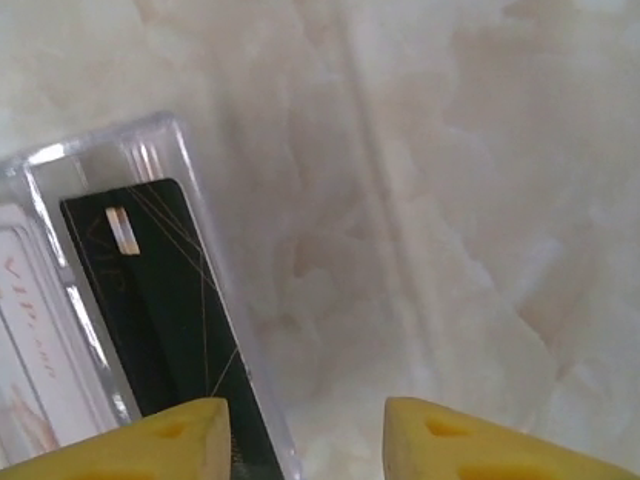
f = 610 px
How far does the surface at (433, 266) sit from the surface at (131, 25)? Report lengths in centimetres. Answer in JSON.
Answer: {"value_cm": 11.6}
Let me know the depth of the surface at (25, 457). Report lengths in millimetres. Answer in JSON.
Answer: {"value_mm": 185}
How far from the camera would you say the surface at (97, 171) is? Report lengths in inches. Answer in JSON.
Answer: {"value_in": 6.5}
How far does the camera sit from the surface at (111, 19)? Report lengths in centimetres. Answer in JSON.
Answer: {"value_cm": 16.3}
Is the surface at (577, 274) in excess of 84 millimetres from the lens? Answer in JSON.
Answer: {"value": true}
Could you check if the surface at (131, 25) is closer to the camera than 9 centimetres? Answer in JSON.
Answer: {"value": false}
